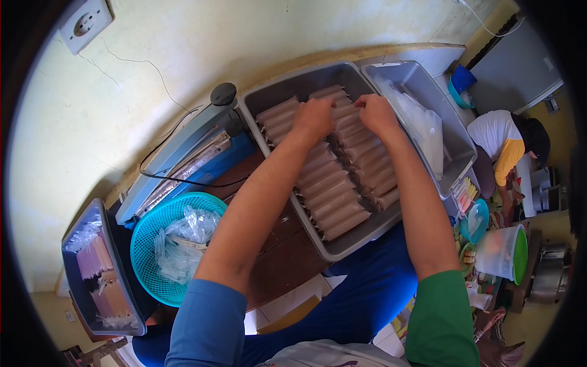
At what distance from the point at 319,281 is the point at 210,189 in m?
0.540

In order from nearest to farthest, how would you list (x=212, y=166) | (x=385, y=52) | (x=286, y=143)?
(x=286, y=143), (x=212, y=166), (x=385, y=52)

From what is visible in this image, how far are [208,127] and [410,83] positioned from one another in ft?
2.160

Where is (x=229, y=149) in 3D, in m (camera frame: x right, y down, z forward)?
(-0.146, -0.091, 0.388)

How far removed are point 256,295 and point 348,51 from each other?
775mm

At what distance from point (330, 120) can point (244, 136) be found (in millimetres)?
185

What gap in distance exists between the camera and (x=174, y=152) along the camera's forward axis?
0.280 meters

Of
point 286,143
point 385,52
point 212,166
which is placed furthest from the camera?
point 385,52

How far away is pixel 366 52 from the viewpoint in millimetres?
499

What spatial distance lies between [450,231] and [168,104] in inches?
23.40

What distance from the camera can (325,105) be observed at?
1.082ft

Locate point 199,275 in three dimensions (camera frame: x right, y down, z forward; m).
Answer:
(-0.120, 0.105, 0.193)

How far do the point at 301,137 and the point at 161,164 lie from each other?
0.861 ft

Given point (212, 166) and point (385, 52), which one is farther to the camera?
point (385, 52)

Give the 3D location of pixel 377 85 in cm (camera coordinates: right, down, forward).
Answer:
(19.3, -25.1, 36.5)

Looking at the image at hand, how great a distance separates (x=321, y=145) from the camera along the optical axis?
15.83 inches

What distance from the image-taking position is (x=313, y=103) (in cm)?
33.6

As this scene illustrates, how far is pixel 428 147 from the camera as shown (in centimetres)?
44.7

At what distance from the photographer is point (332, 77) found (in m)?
0.420

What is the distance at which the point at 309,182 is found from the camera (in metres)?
0.384

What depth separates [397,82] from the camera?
51.9 cm

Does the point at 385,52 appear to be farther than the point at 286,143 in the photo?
Yes
